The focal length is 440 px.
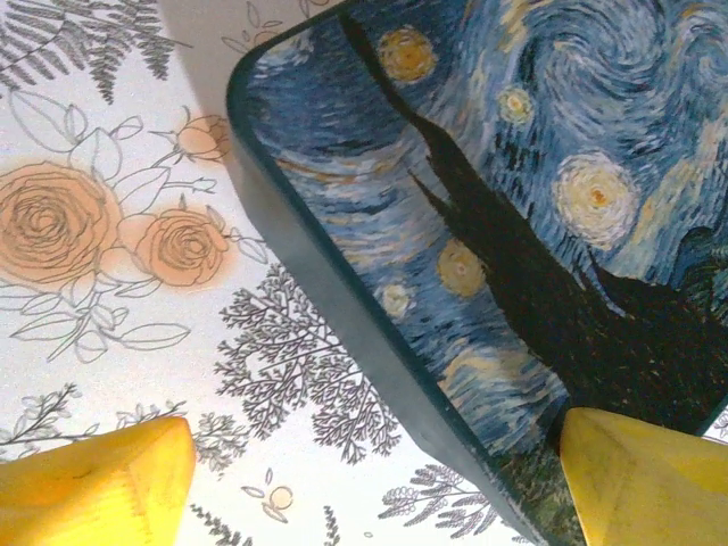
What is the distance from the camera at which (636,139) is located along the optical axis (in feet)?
0.36

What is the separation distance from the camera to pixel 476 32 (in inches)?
3.95

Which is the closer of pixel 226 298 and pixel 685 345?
pixel 685 345

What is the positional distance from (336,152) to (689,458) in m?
0.08

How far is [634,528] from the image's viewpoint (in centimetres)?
6.9

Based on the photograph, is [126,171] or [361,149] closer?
[361,149]

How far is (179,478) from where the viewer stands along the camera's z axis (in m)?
0.09

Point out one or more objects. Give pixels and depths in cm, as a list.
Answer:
- tin (512, 228): 9.7 cm

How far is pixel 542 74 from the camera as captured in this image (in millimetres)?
104

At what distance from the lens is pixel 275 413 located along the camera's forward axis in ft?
0.49

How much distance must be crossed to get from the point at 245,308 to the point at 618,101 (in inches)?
4.94

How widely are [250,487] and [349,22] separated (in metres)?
0.14

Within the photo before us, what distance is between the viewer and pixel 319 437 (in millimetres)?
153

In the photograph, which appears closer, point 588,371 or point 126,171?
point 588,371

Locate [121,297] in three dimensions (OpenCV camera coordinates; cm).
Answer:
(-8.0, 0.8, 14.3)

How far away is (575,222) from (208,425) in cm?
12.5

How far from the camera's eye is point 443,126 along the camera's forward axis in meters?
0.10

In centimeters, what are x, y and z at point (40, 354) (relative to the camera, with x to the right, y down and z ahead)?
(-10.1, 2.5, 13.5)
